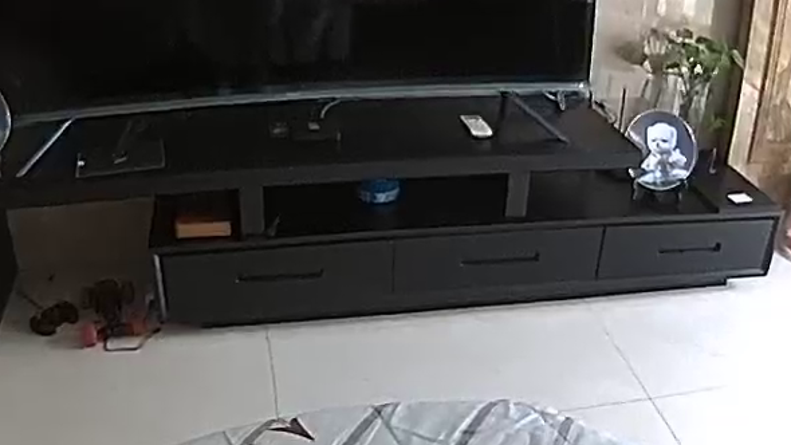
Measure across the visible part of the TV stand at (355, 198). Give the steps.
Physical size ~ 46.9 cm
Edges: (347, 110), (366, 312)
Apparent size = sqrt((366 - 347)**2 + (312 - 110)**2) = 203 px
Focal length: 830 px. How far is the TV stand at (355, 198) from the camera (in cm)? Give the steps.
Distance from the camera = focal length * physical size / apparent size = 830 * 46.9 / 203 = 191.8 cm
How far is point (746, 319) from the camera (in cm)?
190.4
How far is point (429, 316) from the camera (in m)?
1.925
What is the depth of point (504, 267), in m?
1.886
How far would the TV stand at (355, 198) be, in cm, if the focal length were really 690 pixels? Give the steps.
Distance from the camera = focal length * physical size / apparent size = 690 * 46.9 / 203 = 159.4 cm
